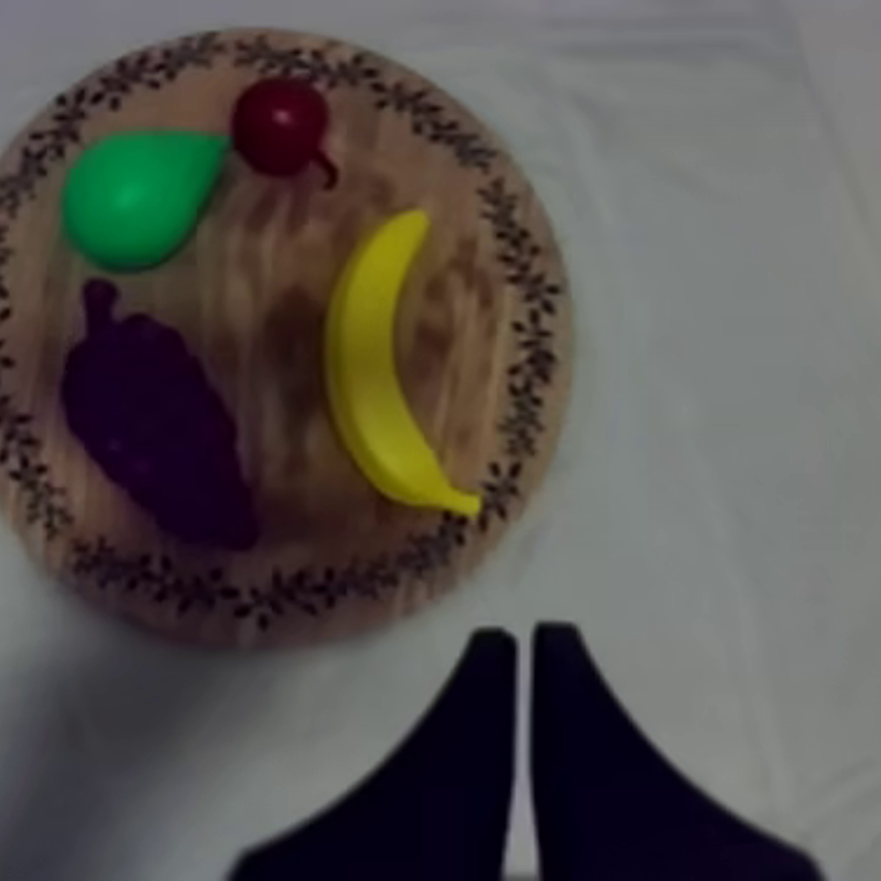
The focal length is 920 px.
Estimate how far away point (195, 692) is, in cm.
37.3
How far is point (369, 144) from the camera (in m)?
0.433
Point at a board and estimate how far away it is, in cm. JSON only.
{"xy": [275, 305], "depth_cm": 40.9}
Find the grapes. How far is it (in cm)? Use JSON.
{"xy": [158, 422], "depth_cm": 34.4}
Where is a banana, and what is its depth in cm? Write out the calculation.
Position in the image: (383, 364)
Edges: (365, 240), (415, 505)
Size in pixels = √((415 − 365)² + (505 − 240)²) = 270 px
Actual size ≈ 12.1 cm
Depth = focal length × actual size / size in pixels = 920 × 12.1 / 270 = 41.2 cm
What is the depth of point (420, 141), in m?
0.442
